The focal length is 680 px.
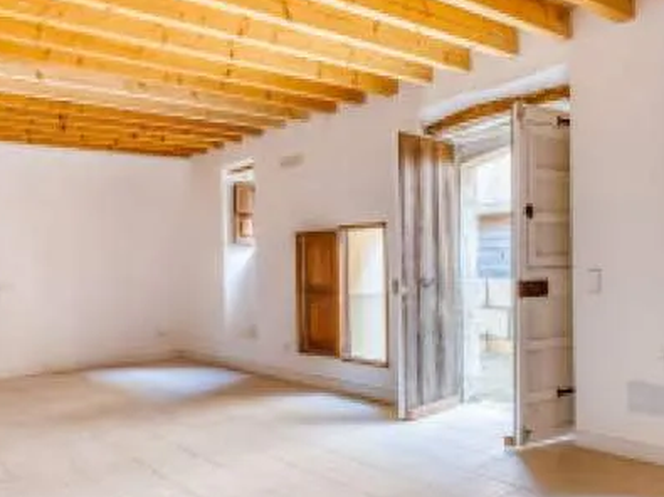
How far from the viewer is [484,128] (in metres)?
5.40

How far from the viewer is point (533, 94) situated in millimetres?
4668

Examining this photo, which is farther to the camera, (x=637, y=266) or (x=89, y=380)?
(x=89, y=380)

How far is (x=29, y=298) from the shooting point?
8407 millimetres

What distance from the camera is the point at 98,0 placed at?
12.9ft

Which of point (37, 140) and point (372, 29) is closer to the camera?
point (372, 29)

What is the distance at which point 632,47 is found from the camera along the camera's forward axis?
3858 mm

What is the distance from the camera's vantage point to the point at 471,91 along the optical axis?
506 cm

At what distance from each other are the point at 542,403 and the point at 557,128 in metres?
1.83

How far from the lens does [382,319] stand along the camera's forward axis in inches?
298

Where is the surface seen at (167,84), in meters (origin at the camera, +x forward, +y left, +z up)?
(5.81, 1.28, 1.32)

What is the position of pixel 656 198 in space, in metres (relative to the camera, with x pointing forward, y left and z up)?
(3.72, -1.90, 0.29)

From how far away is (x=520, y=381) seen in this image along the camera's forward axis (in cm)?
410

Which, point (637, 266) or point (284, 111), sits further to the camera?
point (284, 111)

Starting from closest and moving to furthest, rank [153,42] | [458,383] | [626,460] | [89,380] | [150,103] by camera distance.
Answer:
1. [626,460]
2. [153,42]
3. [458,383]
4. [150,103]
5. [89,380]

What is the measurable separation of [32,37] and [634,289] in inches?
158

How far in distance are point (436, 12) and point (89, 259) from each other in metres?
6.04

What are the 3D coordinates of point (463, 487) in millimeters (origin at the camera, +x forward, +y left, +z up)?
(3510, -716, -1284)

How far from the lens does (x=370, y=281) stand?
7.34 meters

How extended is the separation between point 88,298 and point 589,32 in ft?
22.3

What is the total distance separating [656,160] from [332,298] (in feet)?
12.7

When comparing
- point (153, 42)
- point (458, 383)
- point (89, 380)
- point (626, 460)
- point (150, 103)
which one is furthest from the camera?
point (89, 380)

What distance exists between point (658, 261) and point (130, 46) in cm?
376
